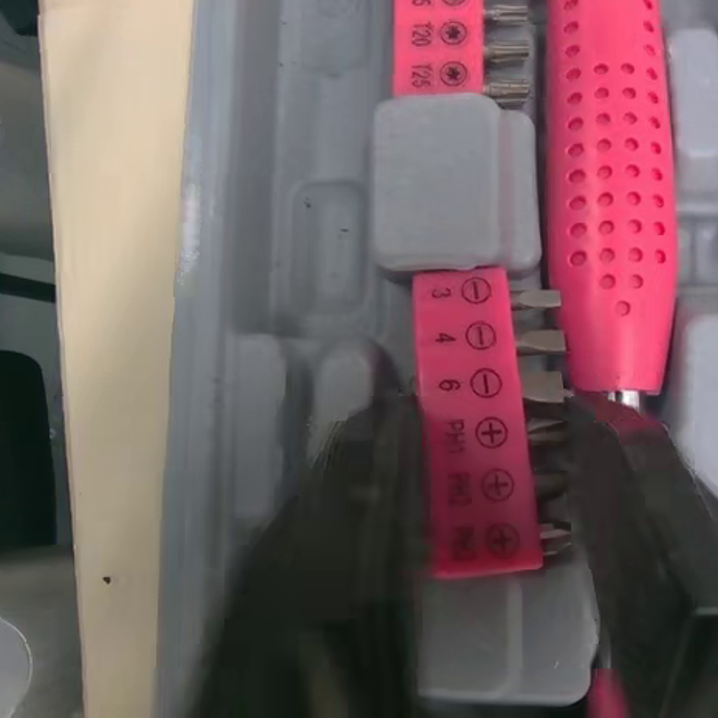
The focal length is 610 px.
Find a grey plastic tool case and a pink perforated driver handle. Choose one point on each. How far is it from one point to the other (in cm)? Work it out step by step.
Grey plastic tool case: at (290, 327), depth ~ 11.3 cm
Pink perforated driver handle: at (610, 184), depth ~ 10.4 cm
Gap in the image plane ~ 6.2 cm
Depth gap = 11.3 - 10.4 = 0.9 cm
Distance = sqrt(gap in the image plane**2 + depth gap**2) = sqrt(6.2**2 + 0.9**2) = 6.3 cm
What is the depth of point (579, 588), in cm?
9.5
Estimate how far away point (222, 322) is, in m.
0.10
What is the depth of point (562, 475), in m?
0.10
